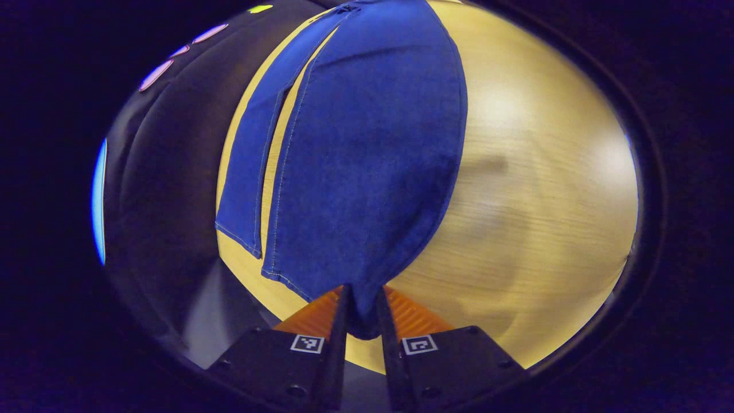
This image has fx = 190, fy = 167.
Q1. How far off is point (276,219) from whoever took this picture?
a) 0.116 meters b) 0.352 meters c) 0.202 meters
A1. c

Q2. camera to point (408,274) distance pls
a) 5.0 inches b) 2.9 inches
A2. a

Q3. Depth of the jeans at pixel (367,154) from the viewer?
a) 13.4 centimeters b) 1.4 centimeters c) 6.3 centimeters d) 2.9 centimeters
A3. a

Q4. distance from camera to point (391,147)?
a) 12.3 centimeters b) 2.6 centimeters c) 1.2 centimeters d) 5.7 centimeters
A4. a

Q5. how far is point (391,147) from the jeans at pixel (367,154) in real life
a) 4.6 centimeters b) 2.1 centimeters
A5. b

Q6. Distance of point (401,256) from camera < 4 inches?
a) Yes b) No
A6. b

